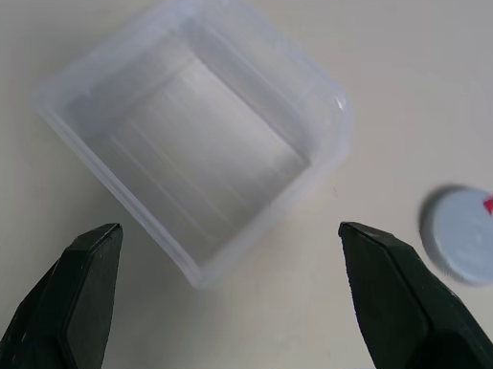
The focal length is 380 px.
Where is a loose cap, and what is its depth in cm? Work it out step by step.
Location: (474, 234)
Opposite edges: (466, 186), (466, 283)
Size in the image = 283 - 186 = 97 px
True size ≈ 4.9 cm
Depth = focal length × true size / size in the image = 380 × 4.9 / 97 = 19.2 cm
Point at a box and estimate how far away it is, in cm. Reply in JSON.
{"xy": [193, 139], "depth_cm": 19.6}
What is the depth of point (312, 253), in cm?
18.3
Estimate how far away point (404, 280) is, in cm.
8.7
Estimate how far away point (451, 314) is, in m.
0.08
